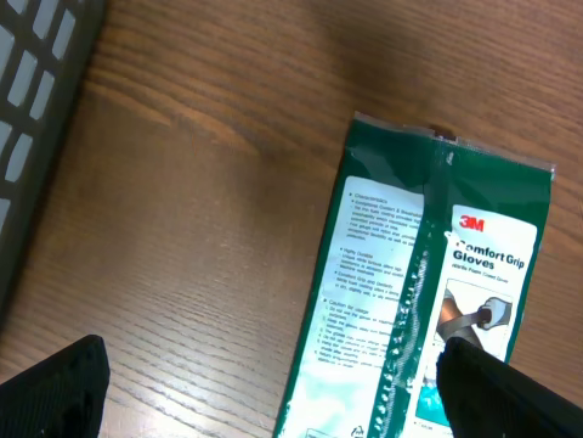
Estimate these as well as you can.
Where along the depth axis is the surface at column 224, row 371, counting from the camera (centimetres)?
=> 24.8 centimetres
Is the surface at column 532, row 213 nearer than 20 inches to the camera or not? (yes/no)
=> yes
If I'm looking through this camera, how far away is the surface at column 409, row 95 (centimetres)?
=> 27.4 centimetres
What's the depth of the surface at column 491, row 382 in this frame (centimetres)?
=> 7.6 centimetres
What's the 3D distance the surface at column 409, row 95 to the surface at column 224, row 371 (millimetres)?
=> 221 millimetres
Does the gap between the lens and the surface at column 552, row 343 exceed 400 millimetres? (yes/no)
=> no
